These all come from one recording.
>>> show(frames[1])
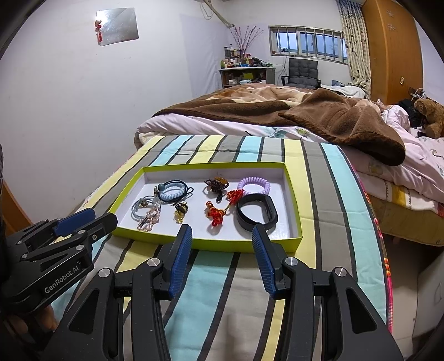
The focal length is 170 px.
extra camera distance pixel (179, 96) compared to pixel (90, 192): 58 centimeters
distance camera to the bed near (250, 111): 73 centimeters
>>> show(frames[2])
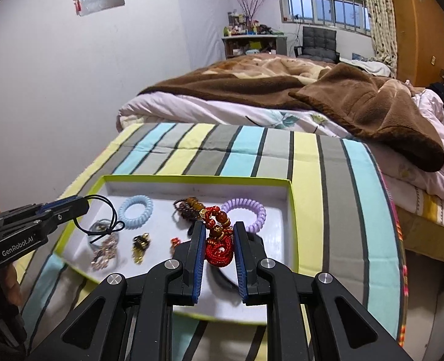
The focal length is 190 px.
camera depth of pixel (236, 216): 22 centimeters
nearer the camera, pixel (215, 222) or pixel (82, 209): pixel (215, 222)
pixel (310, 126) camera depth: 43 centimeters
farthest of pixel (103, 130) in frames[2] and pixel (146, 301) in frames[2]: pixel (103, 130) in frames[2]
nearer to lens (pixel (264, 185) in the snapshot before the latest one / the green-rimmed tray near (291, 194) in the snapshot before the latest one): the green-rimmed tray near (291, 194) in the snapshot before the latest one
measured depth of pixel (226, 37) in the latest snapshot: 189 centimeters
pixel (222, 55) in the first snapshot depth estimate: 204 centimeters
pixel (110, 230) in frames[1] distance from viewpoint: 14 centimeters
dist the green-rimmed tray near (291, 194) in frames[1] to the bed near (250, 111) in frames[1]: 62 centimeters
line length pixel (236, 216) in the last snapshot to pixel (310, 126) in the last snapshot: 35 centimeters
